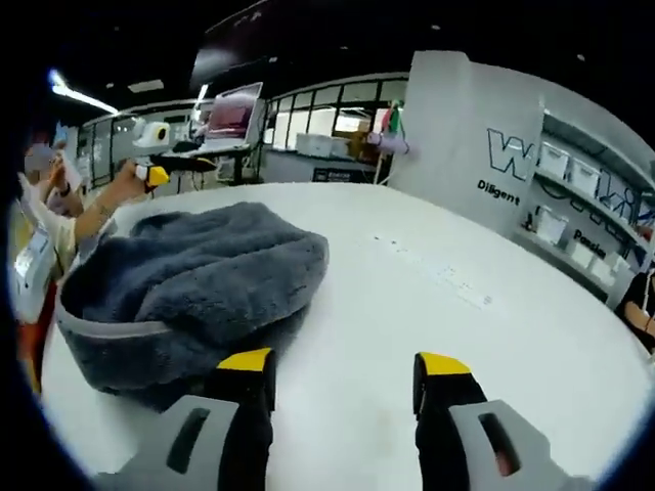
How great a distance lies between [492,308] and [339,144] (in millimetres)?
2658

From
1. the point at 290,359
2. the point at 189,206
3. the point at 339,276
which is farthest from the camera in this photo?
the point at 189,206

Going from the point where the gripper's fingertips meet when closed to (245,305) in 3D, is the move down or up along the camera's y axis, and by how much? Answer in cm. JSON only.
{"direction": "up", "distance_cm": 2.1}

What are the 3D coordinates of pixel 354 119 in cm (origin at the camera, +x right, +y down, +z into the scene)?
(30.0, -278.4, 378.6)

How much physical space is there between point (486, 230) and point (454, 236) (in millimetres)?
313

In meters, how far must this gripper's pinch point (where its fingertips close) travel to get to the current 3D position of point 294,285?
0.070

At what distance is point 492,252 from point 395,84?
389.4cm

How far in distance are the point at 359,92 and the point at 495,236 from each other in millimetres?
4300

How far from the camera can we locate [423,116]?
2118 mm

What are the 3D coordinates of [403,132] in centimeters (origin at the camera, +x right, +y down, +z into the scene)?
(74.0, -142.8, 214.5)

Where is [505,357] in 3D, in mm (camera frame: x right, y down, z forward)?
(189, 117, 173)

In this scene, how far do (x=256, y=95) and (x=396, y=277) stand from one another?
0.753 m

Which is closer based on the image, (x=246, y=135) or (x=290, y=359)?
(x=290, y=359)

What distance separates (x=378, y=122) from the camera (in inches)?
133.46

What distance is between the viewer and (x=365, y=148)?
2.606 m

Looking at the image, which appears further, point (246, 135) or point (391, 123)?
point (391, 123)

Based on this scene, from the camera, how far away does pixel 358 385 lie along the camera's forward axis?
0.146 m

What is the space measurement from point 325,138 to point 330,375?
97.05 inches

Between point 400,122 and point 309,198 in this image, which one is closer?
point 309,198

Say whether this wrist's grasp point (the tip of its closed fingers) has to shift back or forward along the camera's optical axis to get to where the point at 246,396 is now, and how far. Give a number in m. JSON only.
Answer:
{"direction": "back", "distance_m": 0.062}

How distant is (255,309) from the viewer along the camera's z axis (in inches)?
5.48

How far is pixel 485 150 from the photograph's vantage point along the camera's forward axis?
1831 mm

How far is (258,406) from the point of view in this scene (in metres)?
0.064

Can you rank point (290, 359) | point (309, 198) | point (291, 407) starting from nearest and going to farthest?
point (291, 407) < point (290, 359) < point (309, 198)

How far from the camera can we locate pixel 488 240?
0.580 m

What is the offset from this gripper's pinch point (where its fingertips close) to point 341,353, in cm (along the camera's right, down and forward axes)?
(-1.0, 2.9, 4.5)

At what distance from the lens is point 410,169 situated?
2.454 meters
